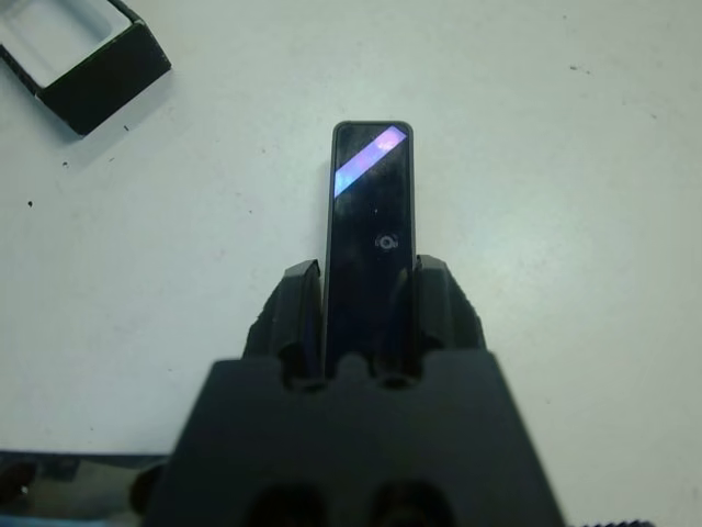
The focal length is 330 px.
- Depth of the spot at (477,221) from the viewer?
[A] 2.5 inches [B] 4.8 inches [C] 1.3 inches [D] 9.2 inches
- [B]
- What depth would a depth sensor at the camera report for the spot at (270,102)?
[A] 5.3 inches [B] 2.9 inches [C] 9.7 inches
- [A]
- Which is farther from the spot the photo was taken from, the spot at (632,501) or the spot at (145,204)?
[A] the spot at (145,204) [B] the spot at (632,501)
- [A]
- In this picture, how far from the camera is the spot at (529,167)?
[A] 8.9 inches [B] 16.0 inches [C] 4.9 inches [D] 28.8 inches
- [C]
- Is the spot at (143,397) further back in the scene than the spot at (675,77)?
[A] Yes [B] No
- [B]
